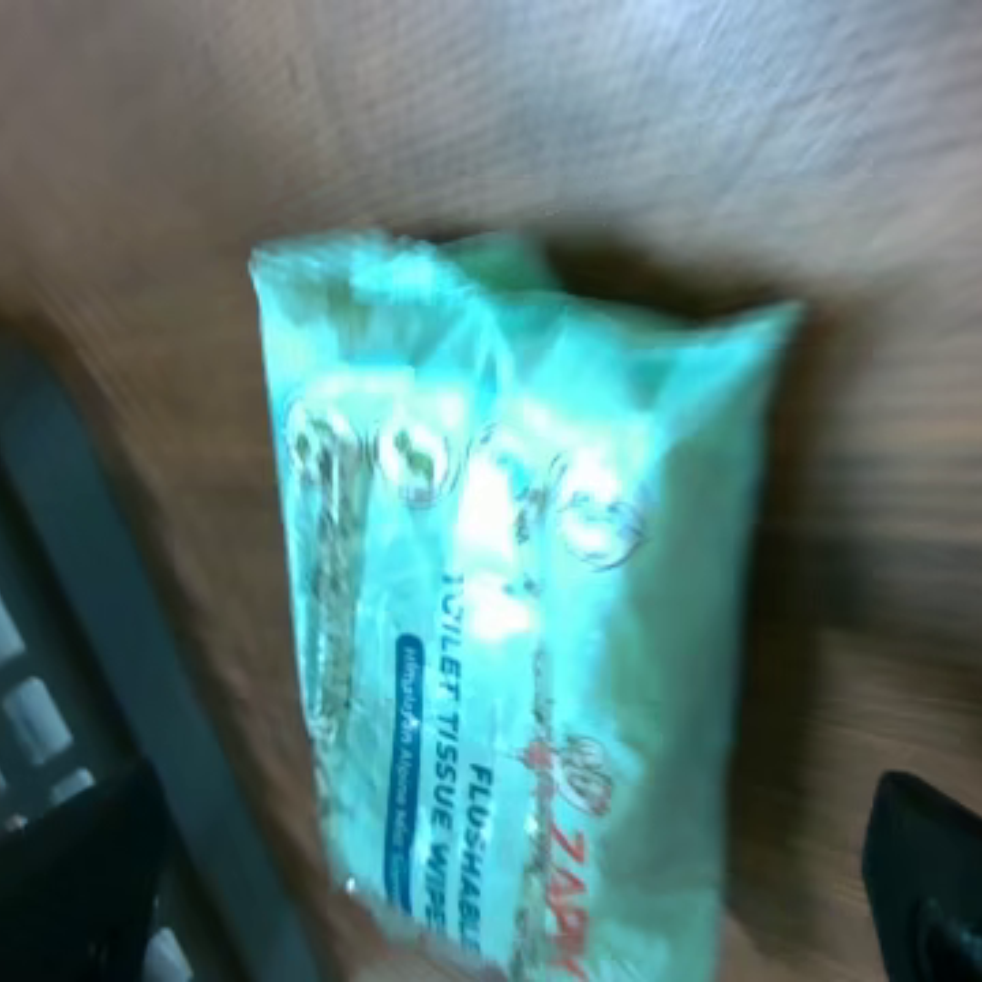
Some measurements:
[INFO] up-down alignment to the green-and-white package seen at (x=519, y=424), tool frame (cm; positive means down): -3.4
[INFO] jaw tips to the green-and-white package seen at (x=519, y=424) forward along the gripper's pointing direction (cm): 2.7
